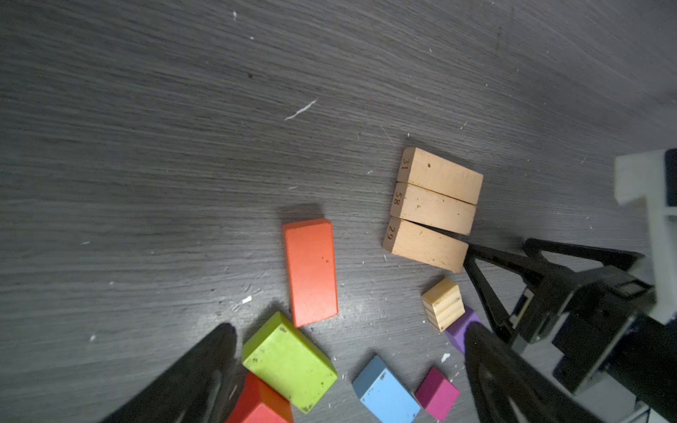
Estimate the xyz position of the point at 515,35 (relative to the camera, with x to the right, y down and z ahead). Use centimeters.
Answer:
(15.8, -14.5, 21.9)

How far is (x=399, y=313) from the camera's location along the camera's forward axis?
198 millimetres

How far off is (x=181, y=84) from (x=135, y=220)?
7.0 cm

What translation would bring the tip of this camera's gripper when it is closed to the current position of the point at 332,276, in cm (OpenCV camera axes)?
(-0.7, -0.6, 5.9)

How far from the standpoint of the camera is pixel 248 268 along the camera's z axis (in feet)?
0.48

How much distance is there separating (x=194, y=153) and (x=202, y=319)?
0.09 meters

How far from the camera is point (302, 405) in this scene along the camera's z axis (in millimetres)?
155

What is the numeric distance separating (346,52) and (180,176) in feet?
0.41

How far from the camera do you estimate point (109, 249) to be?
119mm

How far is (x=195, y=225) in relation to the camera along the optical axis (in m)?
0.13

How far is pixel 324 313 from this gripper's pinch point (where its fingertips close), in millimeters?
63

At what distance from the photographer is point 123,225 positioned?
120mm

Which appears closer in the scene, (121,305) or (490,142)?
(121,305)

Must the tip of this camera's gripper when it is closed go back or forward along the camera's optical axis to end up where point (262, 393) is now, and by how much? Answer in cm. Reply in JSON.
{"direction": "forward", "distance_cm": 4.1}

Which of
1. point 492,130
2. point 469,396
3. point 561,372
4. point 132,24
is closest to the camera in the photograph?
point 132,24

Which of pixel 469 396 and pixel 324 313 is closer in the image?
pixel 324 313

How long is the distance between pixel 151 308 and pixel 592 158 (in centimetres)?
46.0

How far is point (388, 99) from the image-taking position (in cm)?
17.3

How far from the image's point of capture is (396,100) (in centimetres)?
17.5

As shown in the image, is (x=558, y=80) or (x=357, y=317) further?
(x=558, y=80)

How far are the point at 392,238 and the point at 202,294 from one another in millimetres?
126

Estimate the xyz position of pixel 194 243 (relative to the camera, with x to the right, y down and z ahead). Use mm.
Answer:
(-85, 22, 134)

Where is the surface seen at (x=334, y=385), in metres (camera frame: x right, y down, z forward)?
(-0.008, 0.130, 0.180)

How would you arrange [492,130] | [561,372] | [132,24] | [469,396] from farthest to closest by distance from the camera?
[469,396]
[492,130]
[561,372]
[132,24]

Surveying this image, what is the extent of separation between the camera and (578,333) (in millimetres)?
136

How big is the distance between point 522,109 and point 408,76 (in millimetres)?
139

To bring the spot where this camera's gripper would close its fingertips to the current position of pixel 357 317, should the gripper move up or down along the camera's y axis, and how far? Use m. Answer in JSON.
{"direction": "down", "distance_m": 0.032}
